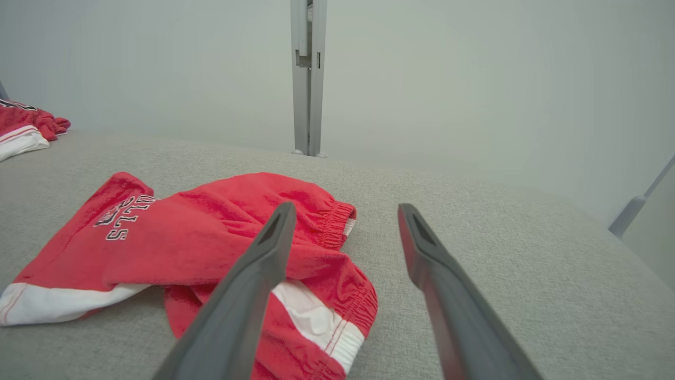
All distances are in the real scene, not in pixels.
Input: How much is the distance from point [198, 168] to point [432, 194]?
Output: 0.335 meters.
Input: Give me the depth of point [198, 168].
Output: 0.371 meters.
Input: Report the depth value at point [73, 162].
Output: 0.364 meters.
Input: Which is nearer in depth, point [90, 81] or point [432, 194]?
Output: Point [432, 194].
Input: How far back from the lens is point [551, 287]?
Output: 0.244 meters.
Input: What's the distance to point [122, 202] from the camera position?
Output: 0.234 meters.
